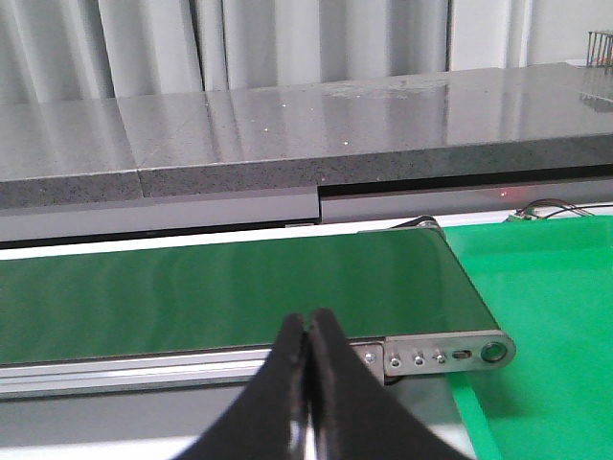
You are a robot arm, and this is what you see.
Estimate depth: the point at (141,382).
30.7 centimeters
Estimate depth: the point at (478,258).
50.4 centimeters
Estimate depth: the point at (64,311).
35.5 centimeters
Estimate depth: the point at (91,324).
33.8 centimeters
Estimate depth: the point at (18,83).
118.8 centimeters
